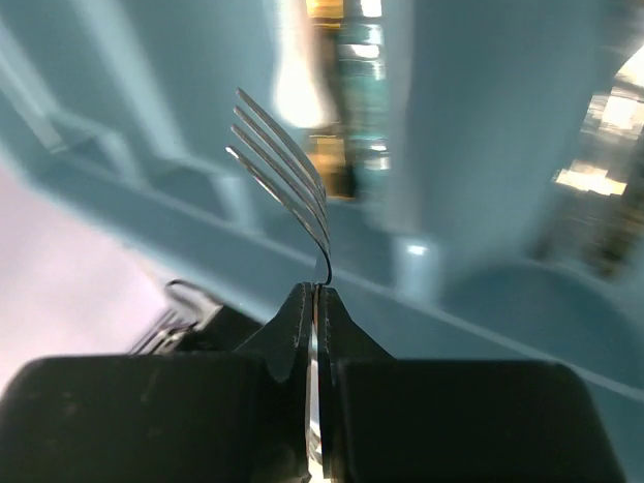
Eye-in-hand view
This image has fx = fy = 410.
The camera sees the spot at pixel [34, 315] at a depth of 24.4 inches.
The spot at pixel [32, 62] is at a depth of 9.0 inches.
The spot at pixel [555, 100] appears at a camera distance of 5.9 inches.
Judging by eye, the spot at pixel [531, 172] is 7.0 inches from the camera.
Depth comparison of the spot at pixel [279, 264] and the spot at pixel [327, 51]: the farther is the spot at pixel [279, 264].
The distance between the camera and the spot at pixel [484, 312] comes out to 8.2 inches.
Between the spot at pixel [327, 51] and the spot at pixel [531, 172], the distance is 4.2 inches.
